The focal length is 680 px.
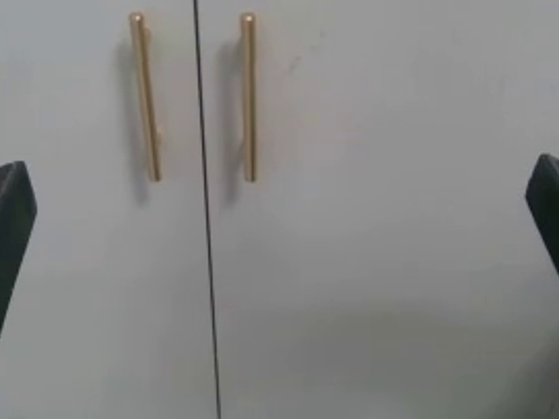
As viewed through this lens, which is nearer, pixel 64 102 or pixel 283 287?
pixel 64 102

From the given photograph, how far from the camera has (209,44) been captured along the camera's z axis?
51.5cm

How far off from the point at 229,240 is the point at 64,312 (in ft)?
0.666

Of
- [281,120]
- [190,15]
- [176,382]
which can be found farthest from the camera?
[176,382]

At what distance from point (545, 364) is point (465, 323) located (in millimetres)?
127

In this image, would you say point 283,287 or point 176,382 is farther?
point 176,382

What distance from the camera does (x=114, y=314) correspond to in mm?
697

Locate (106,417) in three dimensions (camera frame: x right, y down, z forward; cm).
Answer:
(-21.8, 25.8, 81.3)

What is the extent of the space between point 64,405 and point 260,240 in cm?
35.4

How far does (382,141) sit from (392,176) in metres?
0.039

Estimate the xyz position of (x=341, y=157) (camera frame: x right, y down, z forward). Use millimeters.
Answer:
(50, -44, 586)

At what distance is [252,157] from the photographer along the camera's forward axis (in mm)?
546

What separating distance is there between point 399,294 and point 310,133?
0.720ft

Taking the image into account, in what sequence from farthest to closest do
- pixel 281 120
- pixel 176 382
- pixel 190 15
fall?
pixel 176 382
pixel 281 120
pixel 190 15

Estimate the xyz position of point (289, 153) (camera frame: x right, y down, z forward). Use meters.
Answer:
(0.006, -0.047, 0.582)

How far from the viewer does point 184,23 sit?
0.503m

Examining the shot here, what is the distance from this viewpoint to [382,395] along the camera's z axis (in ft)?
2.644

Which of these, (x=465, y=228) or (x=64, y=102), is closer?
(x=64, y=102)

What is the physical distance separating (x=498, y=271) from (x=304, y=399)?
0.278 meters

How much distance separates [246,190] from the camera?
60.4cm

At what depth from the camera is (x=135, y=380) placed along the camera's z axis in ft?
2.520

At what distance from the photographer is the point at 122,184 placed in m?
0.594

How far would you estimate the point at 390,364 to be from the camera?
2.525 ft
